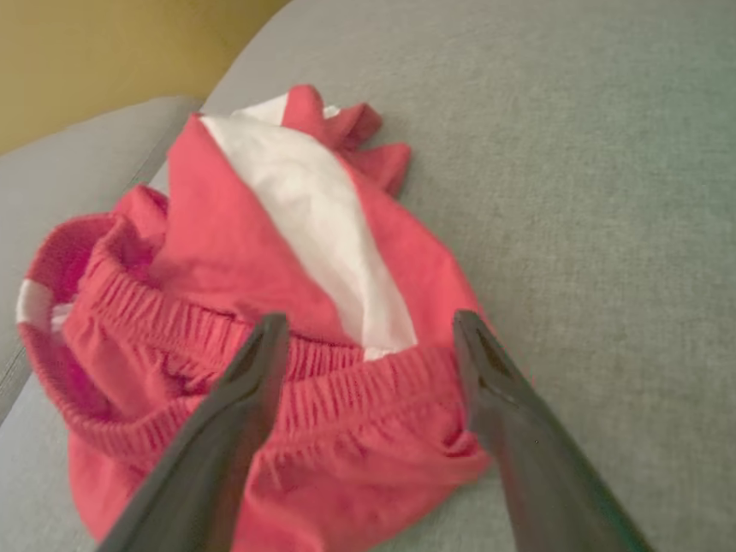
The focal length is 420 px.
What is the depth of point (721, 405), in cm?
10.9
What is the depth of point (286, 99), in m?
0.20
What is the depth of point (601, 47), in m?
0.20
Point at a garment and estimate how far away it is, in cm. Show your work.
Position in the image: (222, 247)
Opposite edges: (57, 407), (464, 276)
Span in the image = √((464 − 57)² + (407 − 276)²) = 428 px
Physical span ≈ 13.8 cm
Distance = focal length × physical span ÷ span in the image = 420 × 13.8 ÷ 428 = 13.5 cm
